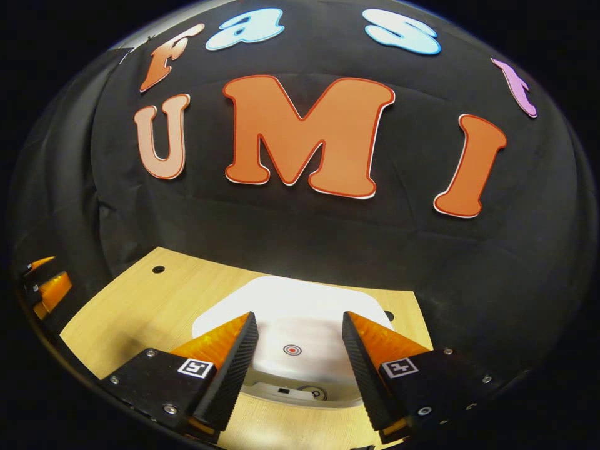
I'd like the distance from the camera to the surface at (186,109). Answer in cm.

35 centimetres

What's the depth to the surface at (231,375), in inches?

3 inches

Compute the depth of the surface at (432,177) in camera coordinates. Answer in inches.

14 inches

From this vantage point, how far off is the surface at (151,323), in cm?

41 centimetres

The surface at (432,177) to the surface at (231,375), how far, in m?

0.46 metres

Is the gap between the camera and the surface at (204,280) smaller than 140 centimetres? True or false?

True

